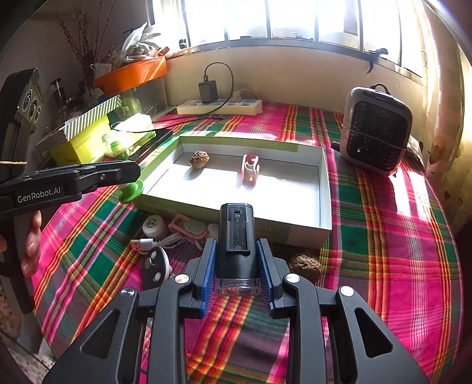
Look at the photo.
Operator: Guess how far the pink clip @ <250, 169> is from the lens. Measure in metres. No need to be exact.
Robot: 0.24 m.
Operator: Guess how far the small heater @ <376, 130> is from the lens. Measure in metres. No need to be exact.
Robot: 0.19 m.
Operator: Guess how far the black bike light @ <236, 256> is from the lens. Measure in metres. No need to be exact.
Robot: 0.10 m.
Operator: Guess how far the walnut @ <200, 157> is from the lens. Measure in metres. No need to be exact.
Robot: 0.26 m.
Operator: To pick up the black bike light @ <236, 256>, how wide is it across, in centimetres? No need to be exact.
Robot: 2 cm.
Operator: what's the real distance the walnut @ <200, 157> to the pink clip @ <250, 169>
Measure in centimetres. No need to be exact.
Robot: 8 cm.
